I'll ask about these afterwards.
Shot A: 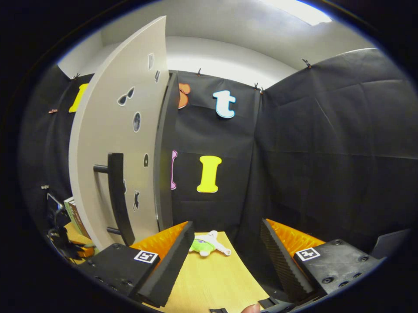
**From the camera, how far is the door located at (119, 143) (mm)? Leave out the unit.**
198

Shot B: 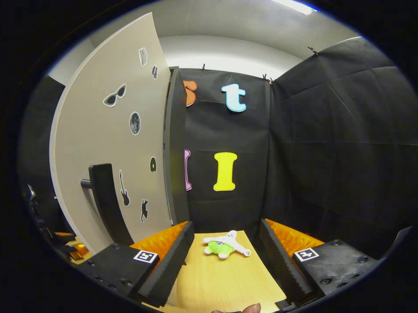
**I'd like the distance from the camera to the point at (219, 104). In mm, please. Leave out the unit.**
993

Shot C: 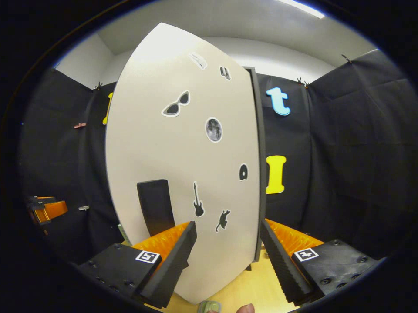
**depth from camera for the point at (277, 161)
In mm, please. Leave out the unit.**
943

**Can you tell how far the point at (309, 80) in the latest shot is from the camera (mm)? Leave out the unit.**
970

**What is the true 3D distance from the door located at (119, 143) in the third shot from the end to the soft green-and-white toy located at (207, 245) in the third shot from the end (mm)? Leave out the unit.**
696

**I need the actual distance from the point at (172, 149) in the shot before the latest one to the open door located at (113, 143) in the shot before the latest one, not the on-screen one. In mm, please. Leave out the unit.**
309

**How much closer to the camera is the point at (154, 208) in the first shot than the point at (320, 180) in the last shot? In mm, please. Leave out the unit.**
412

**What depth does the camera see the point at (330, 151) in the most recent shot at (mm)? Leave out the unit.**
737

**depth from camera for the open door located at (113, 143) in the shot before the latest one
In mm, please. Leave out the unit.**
167

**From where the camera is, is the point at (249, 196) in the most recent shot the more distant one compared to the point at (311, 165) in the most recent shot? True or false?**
false

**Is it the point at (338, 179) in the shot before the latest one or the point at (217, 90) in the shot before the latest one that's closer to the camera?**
point at (338, 179) in the shot before the latest one

